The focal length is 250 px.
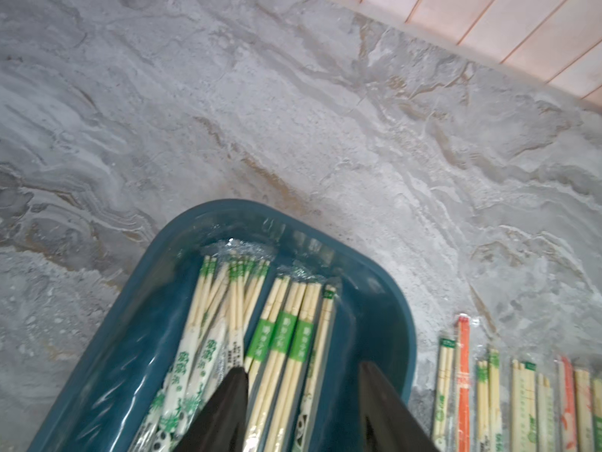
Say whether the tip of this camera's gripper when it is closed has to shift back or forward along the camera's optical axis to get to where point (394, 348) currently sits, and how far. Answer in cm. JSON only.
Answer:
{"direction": "forward", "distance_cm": 6.7}

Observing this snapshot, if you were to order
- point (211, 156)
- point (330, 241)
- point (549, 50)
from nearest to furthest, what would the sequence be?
point (330, 241)
point (211, 156)
point (549, 50)

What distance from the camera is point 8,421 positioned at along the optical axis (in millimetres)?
153

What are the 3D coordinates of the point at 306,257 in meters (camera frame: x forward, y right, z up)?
(0.189, 0.004, -0.023)

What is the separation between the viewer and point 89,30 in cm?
22.0

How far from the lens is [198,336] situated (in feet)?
0.587

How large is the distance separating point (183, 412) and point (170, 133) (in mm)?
197

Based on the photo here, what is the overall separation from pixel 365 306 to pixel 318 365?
0.174 feet

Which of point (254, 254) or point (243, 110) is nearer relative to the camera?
point (254, 254)

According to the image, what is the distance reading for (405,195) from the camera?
24.6 cm

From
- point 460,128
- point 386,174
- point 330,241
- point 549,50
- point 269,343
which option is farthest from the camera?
point 549,50

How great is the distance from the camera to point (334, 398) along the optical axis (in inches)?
7.26

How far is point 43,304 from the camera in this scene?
17.0 cm

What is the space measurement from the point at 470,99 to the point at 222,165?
0.930 ft

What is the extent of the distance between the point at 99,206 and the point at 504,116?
41.6 cm

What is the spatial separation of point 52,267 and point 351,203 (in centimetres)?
23.1

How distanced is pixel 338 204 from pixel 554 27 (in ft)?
1.100

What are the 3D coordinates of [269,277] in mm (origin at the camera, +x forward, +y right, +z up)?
(203, -25, -39)

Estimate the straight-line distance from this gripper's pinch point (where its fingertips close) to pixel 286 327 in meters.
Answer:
0.099

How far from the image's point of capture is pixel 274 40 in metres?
0.255

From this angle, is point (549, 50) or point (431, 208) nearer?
point (431, 208)

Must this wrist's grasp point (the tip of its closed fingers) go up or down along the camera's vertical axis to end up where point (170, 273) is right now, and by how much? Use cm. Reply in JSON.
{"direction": "up", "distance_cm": 2.3}

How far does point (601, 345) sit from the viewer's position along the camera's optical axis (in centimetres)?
25.3

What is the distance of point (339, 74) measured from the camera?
0.262 meters

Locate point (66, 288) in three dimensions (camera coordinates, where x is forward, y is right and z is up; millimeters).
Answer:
(175, -162, -41)

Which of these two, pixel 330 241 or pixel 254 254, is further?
pixel 254 254

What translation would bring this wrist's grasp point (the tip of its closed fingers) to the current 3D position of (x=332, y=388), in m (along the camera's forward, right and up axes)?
(0.093, 0.023, -0.062)
